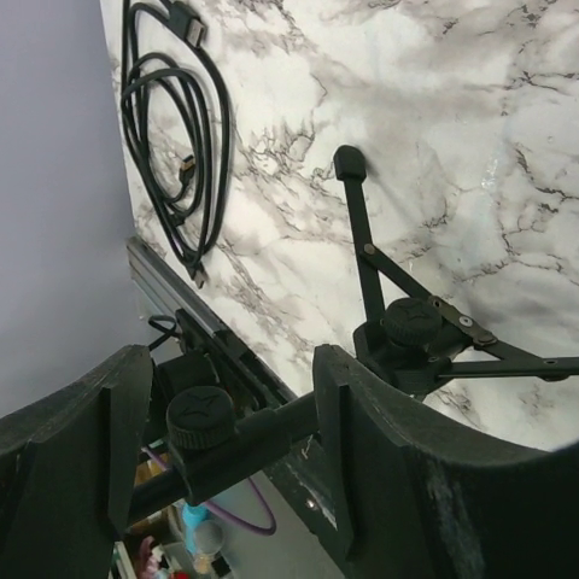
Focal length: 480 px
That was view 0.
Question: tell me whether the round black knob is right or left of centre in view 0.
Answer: Left.

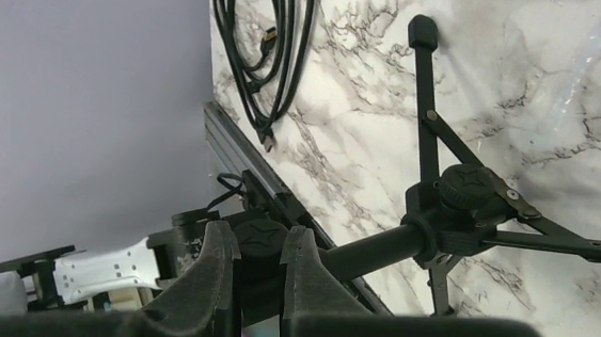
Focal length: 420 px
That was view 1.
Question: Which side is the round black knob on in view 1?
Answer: Right.

